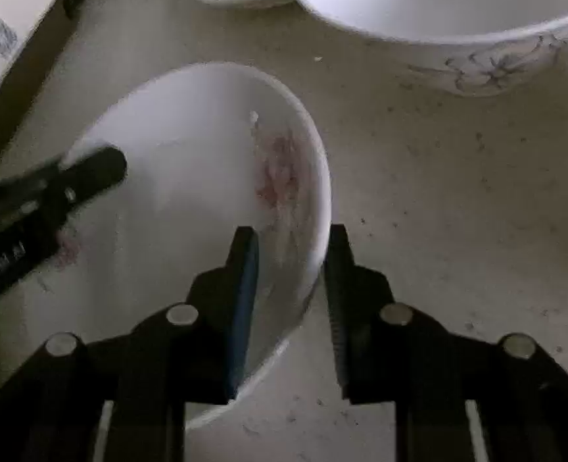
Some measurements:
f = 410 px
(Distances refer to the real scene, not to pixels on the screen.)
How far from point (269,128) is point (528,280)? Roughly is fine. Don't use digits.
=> four inches
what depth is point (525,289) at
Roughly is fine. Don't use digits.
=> four inches
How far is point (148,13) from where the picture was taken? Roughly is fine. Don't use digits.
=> ten inches
